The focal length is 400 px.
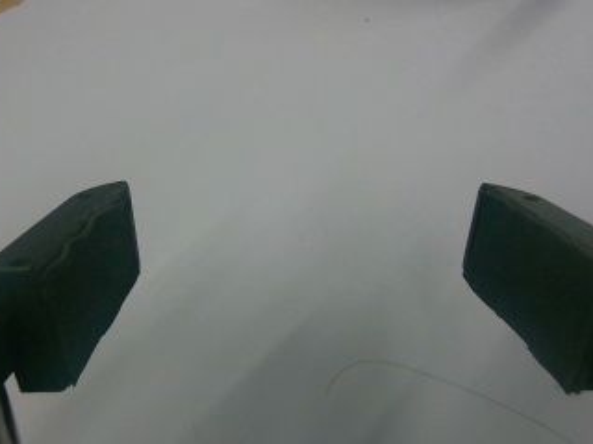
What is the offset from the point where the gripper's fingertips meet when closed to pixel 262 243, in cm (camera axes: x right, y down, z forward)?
(-1.3, 1.3, 4.8)

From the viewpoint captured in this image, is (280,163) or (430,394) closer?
(430,394)

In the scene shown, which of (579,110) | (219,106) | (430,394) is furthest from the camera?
(219,106)

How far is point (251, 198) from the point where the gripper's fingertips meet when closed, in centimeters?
6.4

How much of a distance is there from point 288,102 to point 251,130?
2.5cm

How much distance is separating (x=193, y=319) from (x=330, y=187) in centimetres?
7.5

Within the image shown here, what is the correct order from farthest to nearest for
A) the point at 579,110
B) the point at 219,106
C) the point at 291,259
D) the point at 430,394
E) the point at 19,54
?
the point at 19,54
the point at 219,106
the point at 579,110
the point at 291,259
the point at 430,394

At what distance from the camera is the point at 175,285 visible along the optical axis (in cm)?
15.0

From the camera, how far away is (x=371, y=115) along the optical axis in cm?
18.8

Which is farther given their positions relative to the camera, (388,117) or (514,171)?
(388,117)

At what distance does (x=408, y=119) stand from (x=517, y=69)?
60 millimetres

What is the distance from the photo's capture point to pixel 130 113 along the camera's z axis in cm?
21.6

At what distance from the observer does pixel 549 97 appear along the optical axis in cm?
17.9

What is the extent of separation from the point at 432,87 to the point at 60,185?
0.19 m

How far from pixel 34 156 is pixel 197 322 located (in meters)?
0.14

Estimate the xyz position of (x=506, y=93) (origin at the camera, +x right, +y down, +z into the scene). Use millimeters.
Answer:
(94, -58, 185)

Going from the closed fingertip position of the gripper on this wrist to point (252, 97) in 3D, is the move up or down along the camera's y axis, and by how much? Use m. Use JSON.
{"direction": "up", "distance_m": 0.061}

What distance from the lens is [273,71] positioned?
0.718 feet

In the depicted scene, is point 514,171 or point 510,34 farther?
point 510,34

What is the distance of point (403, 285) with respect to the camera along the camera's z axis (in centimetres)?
13.8

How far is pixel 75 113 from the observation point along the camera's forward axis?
0.734 feet

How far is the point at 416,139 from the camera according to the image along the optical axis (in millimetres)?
176

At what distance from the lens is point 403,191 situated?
0.16 metres

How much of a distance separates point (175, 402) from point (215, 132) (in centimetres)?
12.4

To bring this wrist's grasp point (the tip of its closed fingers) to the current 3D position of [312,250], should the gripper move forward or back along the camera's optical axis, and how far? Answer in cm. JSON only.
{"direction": "forward", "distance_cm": 4.3}

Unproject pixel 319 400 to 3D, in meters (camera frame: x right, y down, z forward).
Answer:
(0.007, 0.054, 0.121)

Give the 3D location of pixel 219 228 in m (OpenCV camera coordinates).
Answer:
(-0.031, 0.003, 0.162)
